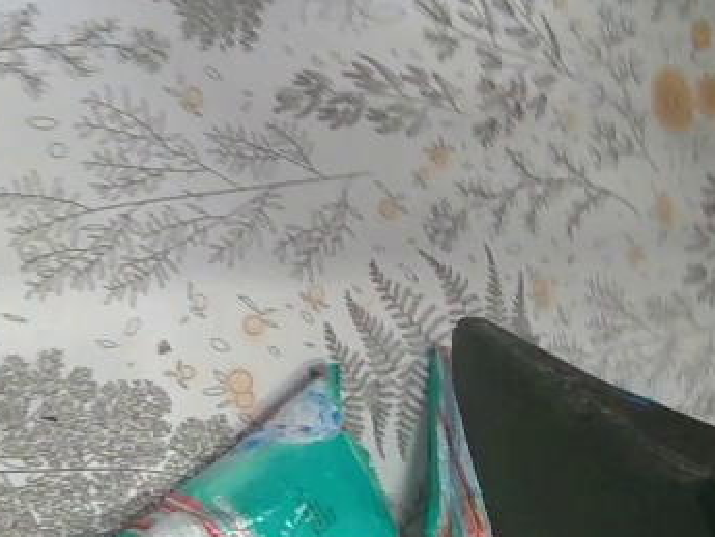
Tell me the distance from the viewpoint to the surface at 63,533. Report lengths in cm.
28.6 cm.

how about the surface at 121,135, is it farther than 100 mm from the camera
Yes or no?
yes

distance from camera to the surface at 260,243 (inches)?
Somewhere near 13.4 in.

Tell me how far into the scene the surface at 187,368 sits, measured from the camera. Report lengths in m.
Looks like 0.319 m.

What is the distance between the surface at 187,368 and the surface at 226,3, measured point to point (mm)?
About 152 mm.

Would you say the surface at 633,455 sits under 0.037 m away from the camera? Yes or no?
no

